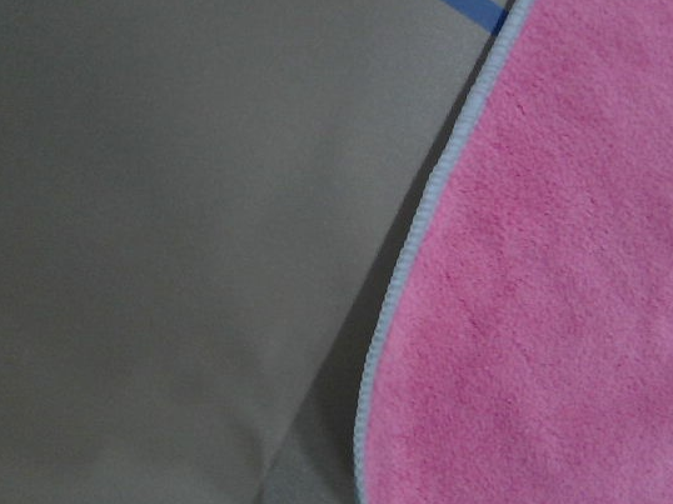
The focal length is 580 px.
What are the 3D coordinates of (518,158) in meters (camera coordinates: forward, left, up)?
(0.202, -0.063, 0.033)

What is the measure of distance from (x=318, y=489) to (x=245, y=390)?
0.04 m

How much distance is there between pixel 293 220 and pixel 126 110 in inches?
2.29

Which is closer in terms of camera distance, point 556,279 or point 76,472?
point 76,472

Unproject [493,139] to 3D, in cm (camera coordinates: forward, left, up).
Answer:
(19.9, -5.4, 3.9)

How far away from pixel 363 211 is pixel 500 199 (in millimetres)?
49

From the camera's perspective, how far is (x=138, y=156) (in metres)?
0.17

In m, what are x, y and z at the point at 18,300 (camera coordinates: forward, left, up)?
(0.160, 0.088, -0.014)

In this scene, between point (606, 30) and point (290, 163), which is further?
point (606, 30)

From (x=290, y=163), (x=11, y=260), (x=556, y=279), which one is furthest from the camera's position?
(x=556, y=279)

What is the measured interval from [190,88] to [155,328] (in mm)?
72

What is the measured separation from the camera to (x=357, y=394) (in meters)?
0.19

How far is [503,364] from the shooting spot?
200 millimetres

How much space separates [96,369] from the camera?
166mm

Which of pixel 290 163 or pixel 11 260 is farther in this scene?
pixel 290 163

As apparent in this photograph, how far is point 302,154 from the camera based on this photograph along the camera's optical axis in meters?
0.18

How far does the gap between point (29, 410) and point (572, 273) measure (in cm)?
18.0

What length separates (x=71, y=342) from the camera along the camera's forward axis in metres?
0.16

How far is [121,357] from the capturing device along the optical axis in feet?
0.55

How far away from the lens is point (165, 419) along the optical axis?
0.17 metres

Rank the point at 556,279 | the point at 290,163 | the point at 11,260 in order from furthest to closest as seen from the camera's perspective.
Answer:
the point at 556,279 → the point at 290,163 → the point at 11,260

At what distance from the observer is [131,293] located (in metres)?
0.17

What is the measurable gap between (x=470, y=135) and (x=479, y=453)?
10.8cm
